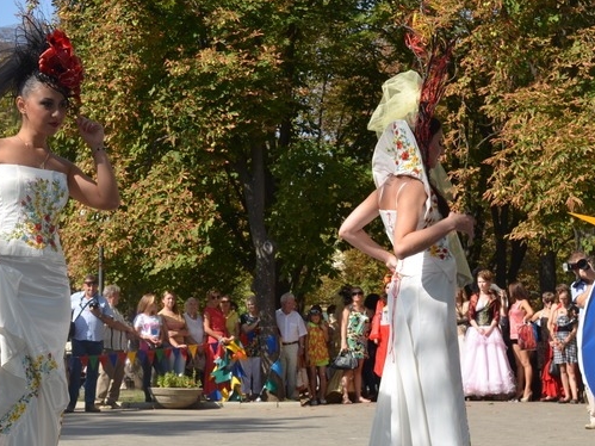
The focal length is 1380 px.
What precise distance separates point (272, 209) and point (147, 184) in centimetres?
289

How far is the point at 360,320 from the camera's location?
2277 centimetres

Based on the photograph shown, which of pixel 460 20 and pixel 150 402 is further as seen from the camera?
pixel 460 20

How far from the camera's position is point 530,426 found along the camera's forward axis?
16626 millimetres

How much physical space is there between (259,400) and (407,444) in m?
16.5

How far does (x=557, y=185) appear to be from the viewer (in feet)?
82.9

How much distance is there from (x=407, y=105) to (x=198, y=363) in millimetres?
15619

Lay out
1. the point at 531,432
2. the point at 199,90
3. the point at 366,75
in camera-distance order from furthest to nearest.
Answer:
the point at 366,75, the point at 199,90, the point at 531,432

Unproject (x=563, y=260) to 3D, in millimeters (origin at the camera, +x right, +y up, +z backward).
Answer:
(7976, -1131, -41835)

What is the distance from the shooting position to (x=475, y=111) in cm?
2953

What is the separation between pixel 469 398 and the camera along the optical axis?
23184 millimetres

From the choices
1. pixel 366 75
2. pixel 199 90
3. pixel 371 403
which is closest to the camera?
pixel 371 403

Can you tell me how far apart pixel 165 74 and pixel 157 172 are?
6.76ft

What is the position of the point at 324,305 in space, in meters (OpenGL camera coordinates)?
(1.19, -3.59, -60.03)

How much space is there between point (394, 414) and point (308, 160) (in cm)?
2151

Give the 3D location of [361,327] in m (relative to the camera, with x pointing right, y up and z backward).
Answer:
(1.06, -1.71, -22.76)

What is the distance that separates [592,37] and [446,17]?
2.79 m

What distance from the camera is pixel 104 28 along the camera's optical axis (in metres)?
27.4

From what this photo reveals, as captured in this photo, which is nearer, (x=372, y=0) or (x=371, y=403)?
(x=371, y=403)

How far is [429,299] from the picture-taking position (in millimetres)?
7786

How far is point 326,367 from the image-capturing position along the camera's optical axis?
23742 millimetres

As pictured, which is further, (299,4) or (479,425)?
(299,4)

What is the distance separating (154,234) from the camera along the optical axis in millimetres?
27361
